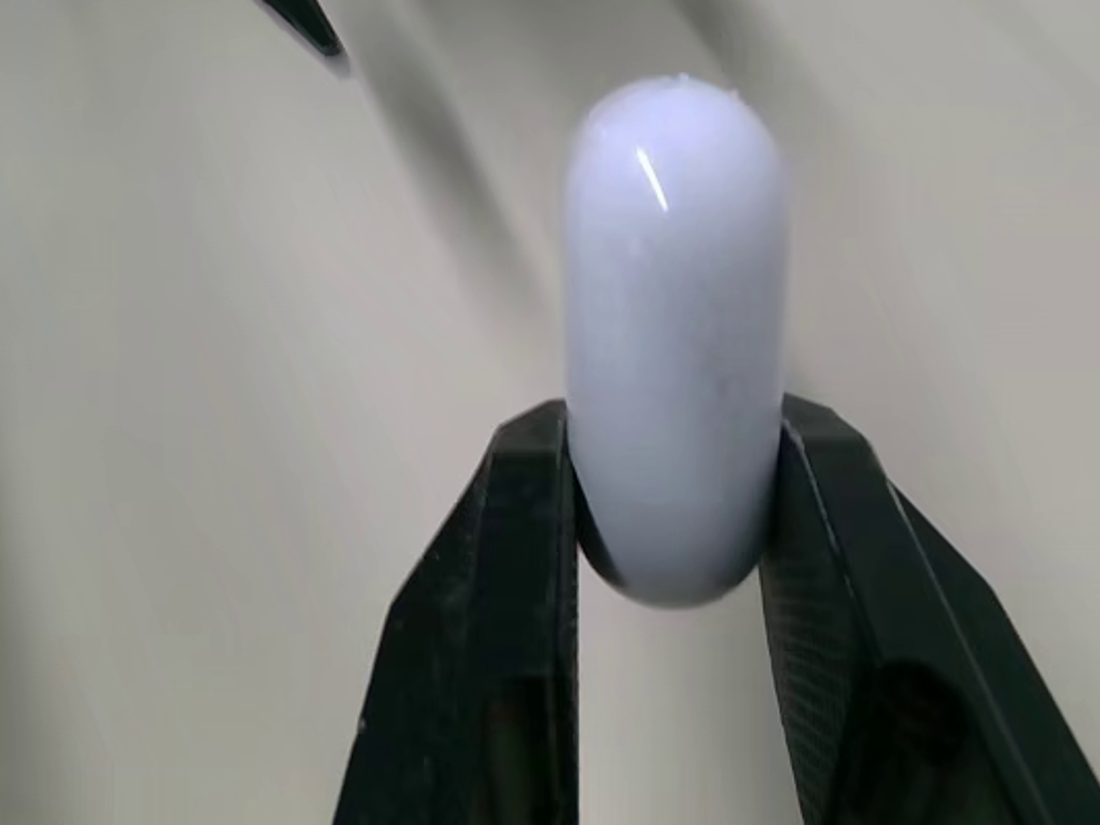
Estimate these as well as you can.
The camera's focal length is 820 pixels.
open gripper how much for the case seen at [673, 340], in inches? Around 0.8 inches, I'd say.
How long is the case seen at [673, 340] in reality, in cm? Probably 4.9 centimetres.
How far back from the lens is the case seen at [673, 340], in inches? 2.7 inches from the camera.
